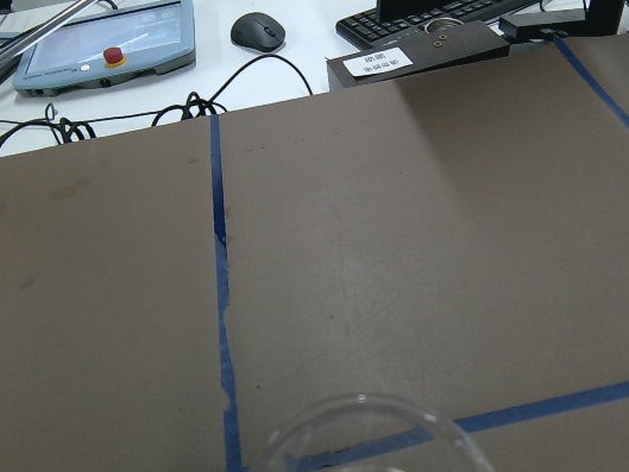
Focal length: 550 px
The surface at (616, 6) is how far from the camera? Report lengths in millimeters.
roughly 653 millimeters

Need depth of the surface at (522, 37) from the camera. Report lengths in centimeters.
roughly 77.2 centimeters

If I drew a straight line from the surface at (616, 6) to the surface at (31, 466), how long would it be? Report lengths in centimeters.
roughly 75.3 centimeters

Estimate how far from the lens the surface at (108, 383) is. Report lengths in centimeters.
roughly 39.8 centimeters

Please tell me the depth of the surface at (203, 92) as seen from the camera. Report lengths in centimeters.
roughly 84.4 centimeters

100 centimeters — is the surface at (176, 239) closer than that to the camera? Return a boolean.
true

